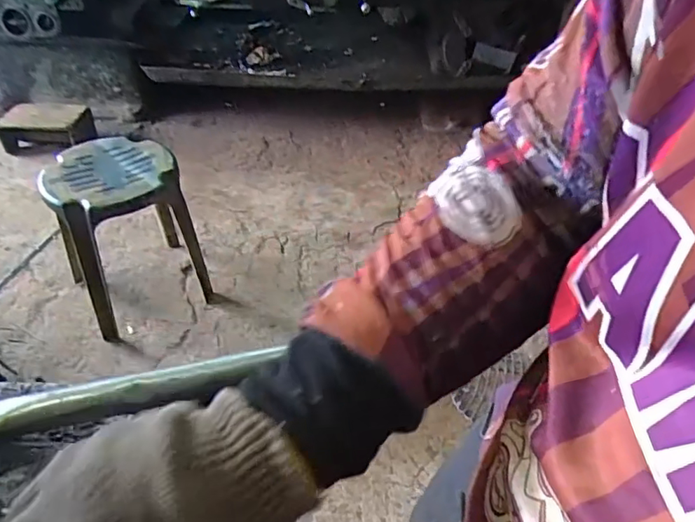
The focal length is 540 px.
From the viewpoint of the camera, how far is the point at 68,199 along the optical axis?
127.9cm

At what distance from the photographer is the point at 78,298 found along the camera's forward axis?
1641 mm

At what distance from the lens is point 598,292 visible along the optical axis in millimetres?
232

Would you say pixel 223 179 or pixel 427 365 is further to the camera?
pixel 223 179

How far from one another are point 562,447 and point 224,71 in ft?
7.004

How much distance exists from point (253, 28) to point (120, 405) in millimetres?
2359

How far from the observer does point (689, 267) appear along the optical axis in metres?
0.182

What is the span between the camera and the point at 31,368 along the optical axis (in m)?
1.469

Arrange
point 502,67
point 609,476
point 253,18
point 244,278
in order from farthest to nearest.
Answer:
point 253,18, point 502,67, point 244,278, point 609,476

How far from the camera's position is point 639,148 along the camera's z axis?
21.9 cm

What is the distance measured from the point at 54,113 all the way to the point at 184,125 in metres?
0.506

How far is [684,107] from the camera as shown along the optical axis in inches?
7.80

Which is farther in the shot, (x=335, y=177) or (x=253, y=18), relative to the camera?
(x=253, y=18)

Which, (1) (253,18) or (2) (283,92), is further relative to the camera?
(1) (253,18)

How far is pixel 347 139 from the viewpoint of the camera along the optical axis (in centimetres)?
224.7

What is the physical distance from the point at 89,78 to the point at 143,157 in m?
1.165

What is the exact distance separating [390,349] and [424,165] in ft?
6.133

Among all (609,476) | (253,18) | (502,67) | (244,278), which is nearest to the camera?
(609,476)

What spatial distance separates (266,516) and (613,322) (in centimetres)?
16.8

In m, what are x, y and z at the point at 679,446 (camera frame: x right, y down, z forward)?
(0.118, 0.066, 0.192)

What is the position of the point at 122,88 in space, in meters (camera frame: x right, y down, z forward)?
(-0.961, -0.736, 2.327)

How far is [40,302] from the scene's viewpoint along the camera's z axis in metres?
1.644

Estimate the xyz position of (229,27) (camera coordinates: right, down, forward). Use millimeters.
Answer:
(-521, -1032, 2400)
